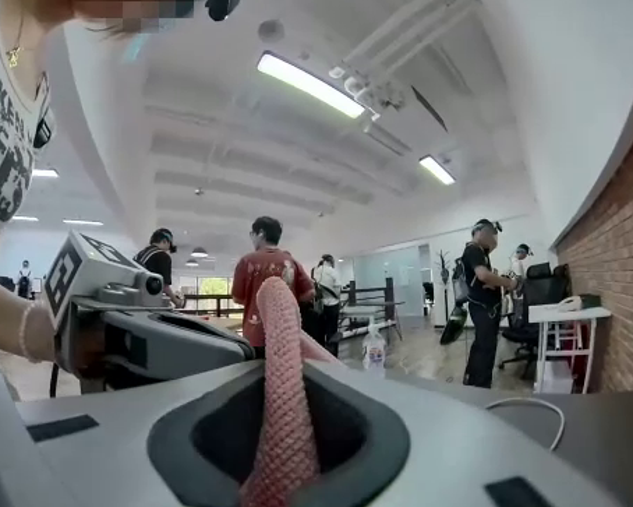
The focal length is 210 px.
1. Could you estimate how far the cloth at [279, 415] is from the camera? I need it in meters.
0.067 meters.
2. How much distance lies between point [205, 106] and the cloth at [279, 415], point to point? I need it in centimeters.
309.4 centimeters.
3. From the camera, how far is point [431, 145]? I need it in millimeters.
2853 millimeters.
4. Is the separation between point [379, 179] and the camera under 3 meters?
No.
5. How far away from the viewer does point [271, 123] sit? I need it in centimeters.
267.9 centimeters.
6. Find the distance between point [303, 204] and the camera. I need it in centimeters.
537.0 centimeters.
